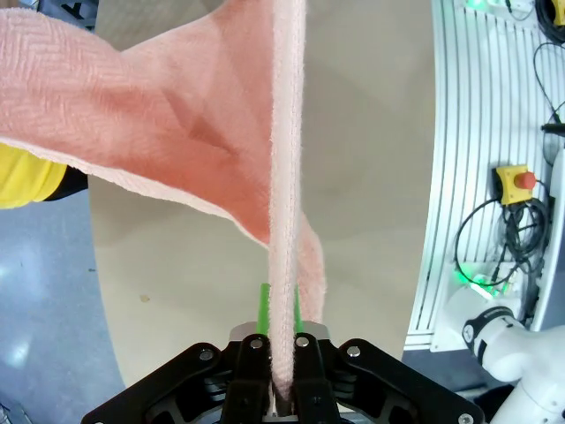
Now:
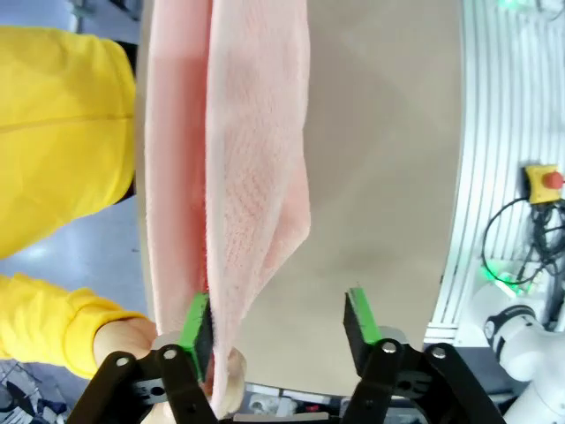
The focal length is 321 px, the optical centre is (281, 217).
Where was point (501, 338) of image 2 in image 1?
[482, 342]
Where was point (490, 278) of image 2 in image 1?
[464, 281]
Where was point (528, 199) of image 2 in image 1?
[500, 200]
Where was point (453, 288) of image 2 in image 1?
[426, 294]
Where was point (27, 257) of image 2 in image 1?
out of view
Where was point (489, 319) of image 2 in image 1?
[467, 323]
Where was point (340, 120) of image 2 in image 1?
[308, 127]
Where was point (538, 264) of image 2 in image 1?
[513, 264]
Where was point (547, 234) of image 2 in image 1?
[520, 233]
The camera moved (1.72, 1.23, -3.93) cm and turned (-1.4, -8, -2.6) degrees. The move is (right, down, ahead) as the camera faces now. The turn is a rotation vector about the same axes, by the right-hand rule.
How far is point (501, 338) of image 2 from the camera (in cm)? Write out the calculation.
Same point in image 1: (482, 342)
Lens distortion: too large to triangulate
Estimated depth: about 49.6 cm
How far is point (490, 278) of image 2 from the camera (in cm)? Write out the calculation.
Same point in image 1: (464, 281)
Lens distortion: too large to triangulate
Estimated depth: about 63.2 cm
